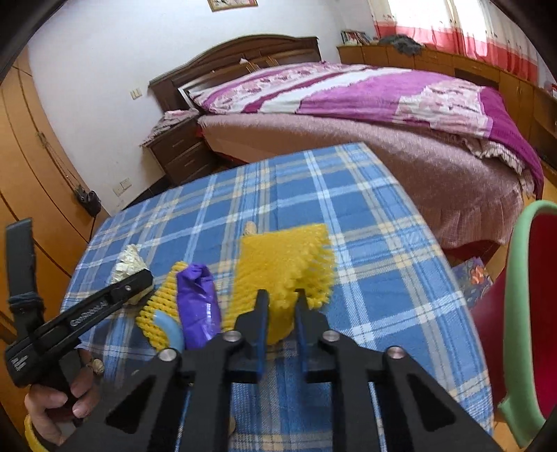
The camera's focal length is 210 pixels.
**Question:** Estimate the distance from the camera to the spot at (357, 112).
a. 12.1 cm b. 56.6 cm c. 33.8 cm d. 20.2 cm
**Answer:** b

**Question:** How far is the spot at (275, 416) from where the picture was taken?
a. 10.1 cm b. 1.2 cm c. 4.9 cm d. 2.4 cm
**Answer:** a

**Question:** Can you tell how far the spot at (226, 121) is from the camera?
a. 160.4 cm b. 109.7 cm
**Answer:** b

